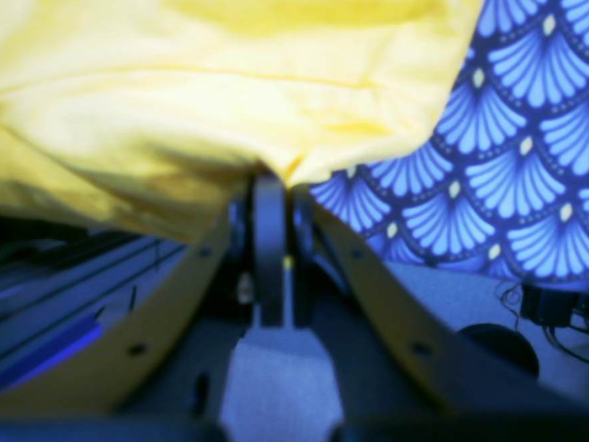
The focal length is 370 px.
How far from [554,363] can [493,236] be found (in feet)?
3.171

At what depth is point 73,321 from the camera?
33.3cm

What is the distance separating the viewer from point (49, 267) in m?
0.319

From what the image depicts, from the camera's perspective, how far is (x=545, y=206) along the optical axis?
5.28 inches

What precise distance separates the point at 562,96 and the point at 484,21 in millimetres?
37

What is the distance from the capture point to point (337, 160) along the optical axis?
119 millimetres

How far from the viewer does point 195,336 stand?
0.215ft

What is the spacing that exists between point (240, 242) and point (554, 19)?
12.8 centimetres

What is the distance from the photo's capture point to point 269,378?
101.0cm

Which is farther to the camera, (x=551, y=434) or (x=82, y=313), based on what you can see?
(x=82, y=313)

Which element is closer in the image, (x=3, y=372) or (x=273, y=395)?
(x=3, y=372)

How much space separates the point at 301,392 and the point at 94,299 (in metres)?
0.783

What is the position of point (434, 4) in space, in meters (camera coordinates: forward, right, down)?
(0.126, 0.047, -0.073)

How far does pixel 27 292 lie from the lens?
281 mm

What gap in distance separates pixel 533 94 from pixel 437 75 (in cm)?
3.5

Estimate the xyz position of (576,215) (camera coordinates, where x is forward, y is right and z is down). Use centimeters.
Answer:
(13.3, 10.0, -0.2)

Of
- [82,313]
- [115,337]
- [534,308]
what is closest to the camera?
[115,337]

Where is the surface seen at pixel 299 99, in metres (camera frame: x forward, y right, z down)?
(0.126, 0.002, -0.042)

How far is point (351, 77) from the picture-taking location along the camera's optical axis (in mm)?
125

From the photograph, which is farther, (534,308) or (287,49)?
(534,308)

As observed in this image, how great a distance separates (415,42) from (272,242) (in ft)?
0.277

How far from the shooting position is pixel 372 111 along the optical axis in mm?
124

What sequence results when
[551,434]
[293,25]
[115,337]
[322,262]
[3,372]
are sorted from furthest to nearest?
[3,372], [293,25], [322,262], [115,337], [551,434]
